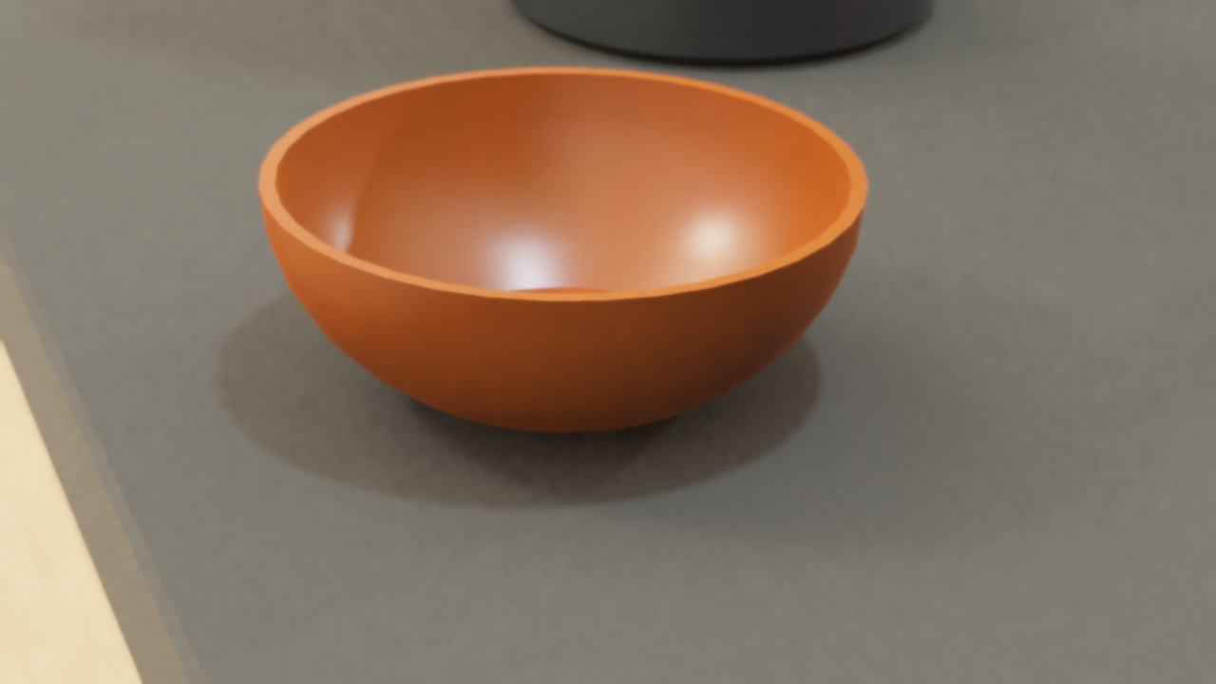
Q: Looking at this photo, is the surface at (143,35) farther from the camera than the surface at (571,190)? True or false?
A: true
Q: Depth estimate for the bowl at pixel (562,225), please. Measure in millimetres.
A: 681 mm
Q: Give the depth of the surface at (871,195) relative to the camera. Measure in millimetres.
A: 732 mm
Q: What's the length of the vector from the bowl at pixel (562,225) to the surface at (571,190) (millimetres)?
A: 8 mm
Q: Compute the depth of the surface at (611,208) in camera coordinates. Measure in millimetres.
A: 681 mm
